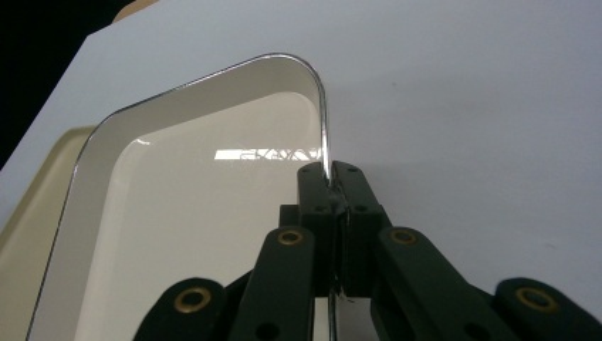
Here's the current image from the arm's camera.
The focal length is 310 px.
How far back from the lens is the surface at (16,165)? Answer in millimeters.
469 mm
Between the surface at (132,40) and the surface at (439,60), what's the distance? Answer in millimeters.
443 mm
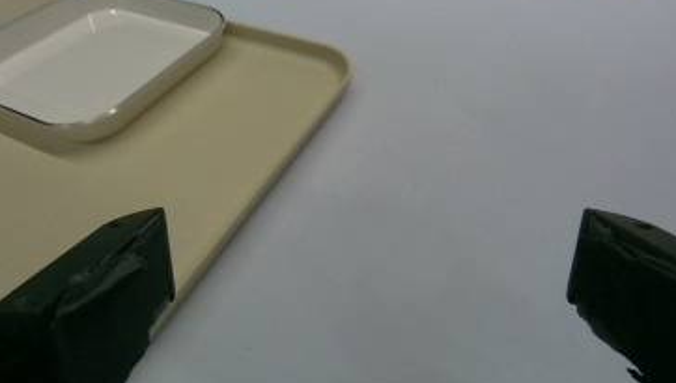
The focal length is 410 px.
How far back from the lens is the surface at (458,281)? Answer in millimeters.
183 mm
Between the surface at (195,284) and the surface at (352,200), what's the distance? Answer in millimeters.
86 mm
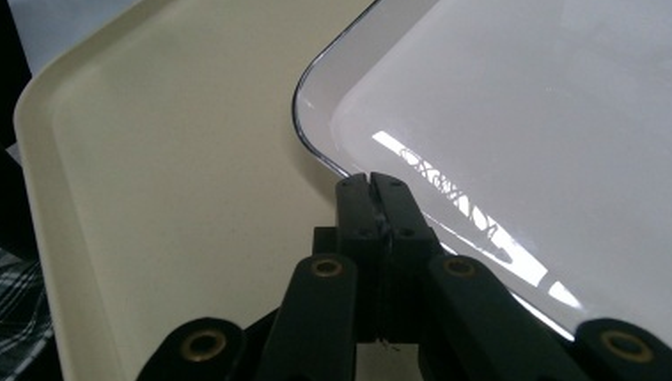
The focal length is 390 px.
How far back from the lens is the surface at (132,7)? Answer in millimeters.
213 mm
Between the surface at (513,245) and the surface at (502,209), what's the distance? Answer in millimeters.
12 mm
